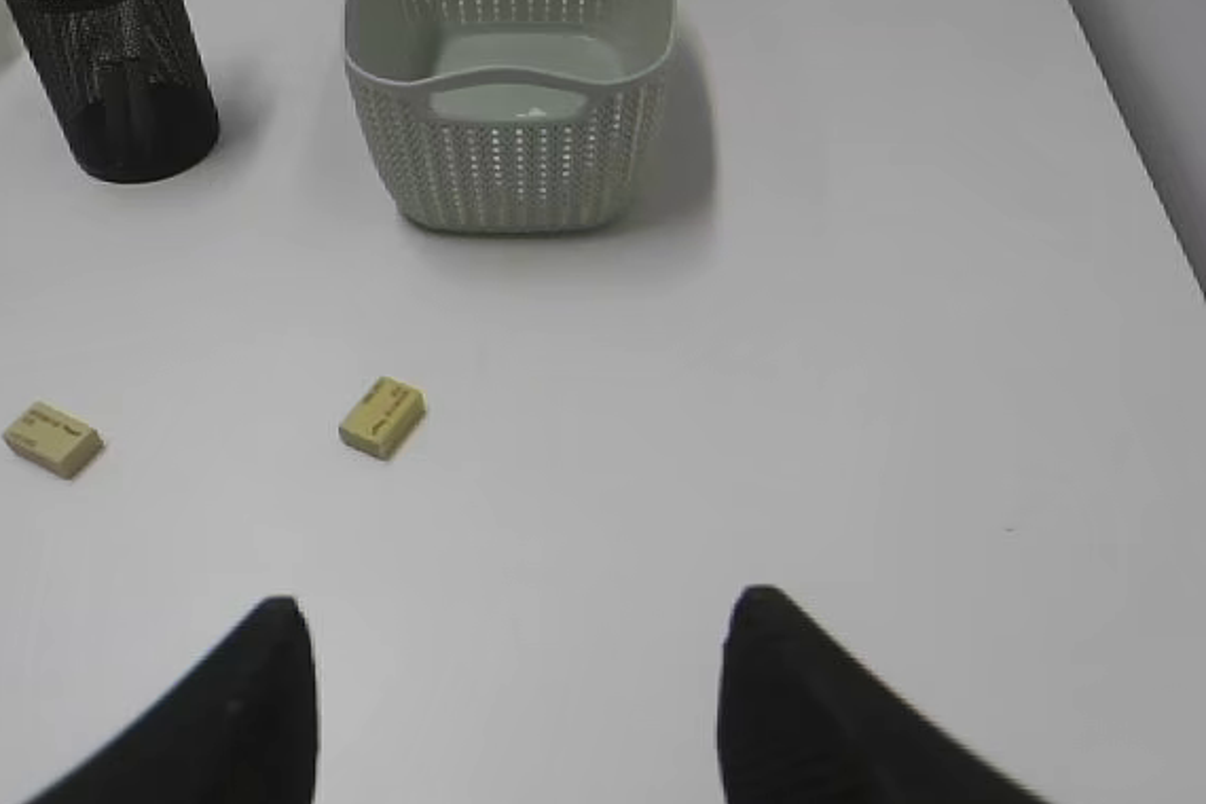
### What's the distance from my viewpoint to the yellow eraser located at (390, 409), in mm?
Its depth is about 420mm.

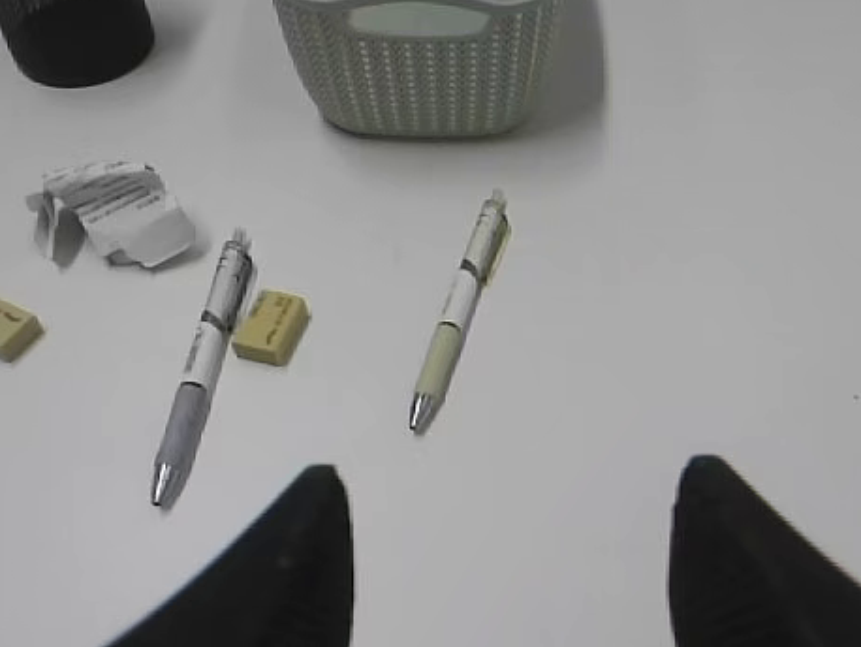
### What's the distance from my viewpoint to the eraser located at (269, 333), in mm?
Its depth is about 401mm.

